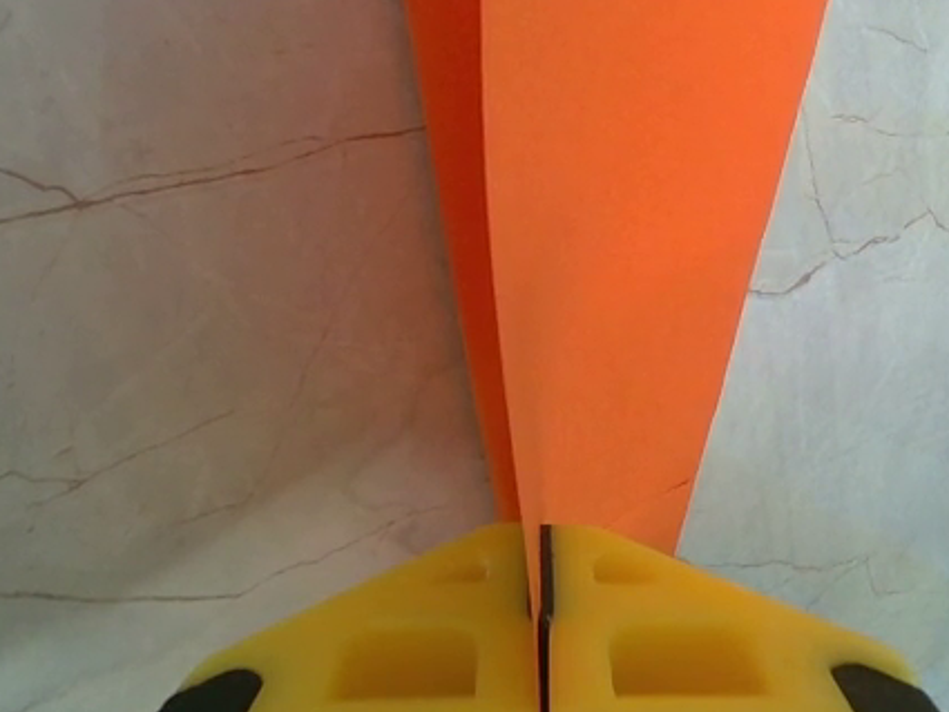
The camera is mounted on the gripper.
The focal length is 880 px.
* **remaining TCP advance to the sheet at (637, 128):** 6 cm
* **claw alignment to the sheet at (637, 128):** right by 1 cm, then up by 3 cm
